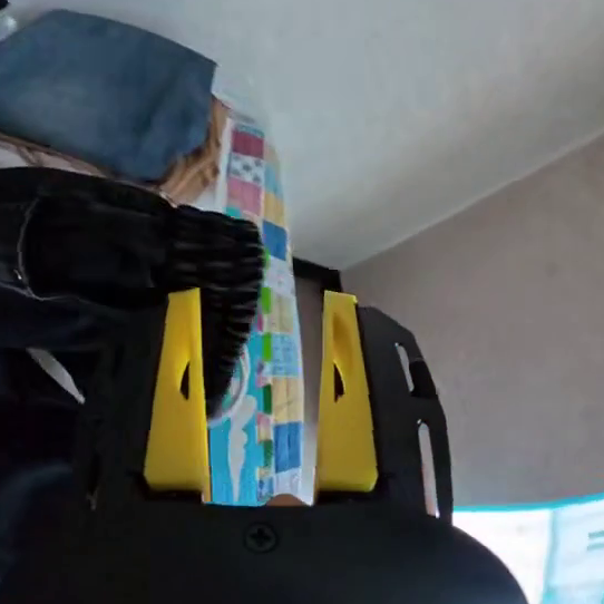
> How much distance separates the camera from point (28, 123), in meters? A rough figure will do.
The camera is 0.30 meters from point (28, 123).
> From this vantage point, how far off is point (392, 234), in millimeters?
1637 millimeters.
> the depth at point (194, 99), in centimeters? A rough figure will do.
It's 47 centimeters away.
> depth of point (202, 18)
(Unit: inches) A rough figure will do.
Estimated at 21 inches.
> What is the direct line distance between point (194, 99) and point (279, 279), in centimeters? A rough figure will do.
~39 centimeters
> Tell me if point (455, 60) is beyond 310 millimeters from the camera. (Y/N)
Y.
